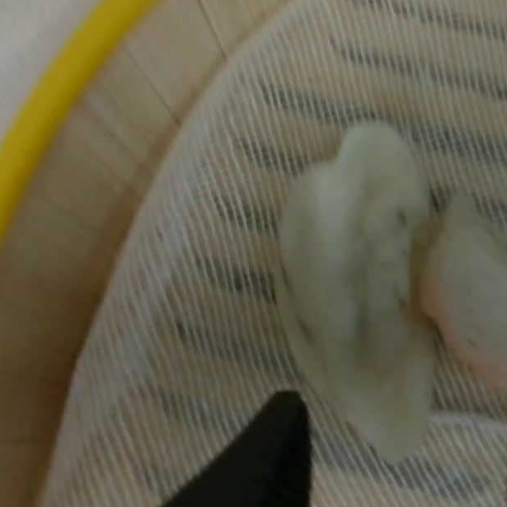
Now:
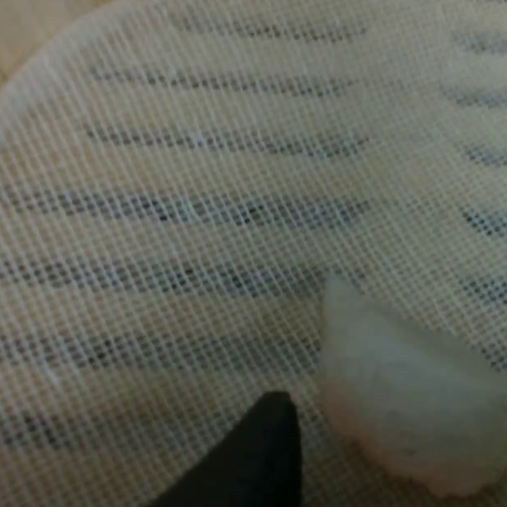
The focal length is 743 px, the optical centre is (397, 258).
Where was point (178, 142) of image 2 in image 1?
[408, 69]
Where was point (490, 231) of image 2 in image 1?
out of view
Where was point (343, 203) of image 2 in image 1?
out of view
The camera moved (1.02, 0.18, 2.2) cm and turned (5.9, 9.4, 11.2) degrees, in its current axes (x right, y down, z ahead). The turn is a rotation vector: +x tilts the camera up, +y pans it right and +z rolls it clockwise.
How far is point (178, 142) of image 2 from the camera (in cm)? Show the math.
In image 1: (408, 69)
Lens distortion: small
With the camera's turn undone = (408, 69) rotated by (-5.9, -9.4, -11.2) degrees = (257, 160)
Shift in x = 257 - 178 = 79 px
Pixels from centre = 257 - 397 = -140 px
Depth = (focal length * move right - pixels from centre * move ahead) / shift = (743 * 1.02 - (-140) * 2.2) / 79 = (757.86 - (-308)) / 79 = 1065.86 / 79 = 13.5 cm
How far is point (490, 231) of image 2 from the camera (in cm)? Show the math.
In image 1: out of view, so can't triangulate
Depth by eye: about 14.0 cm
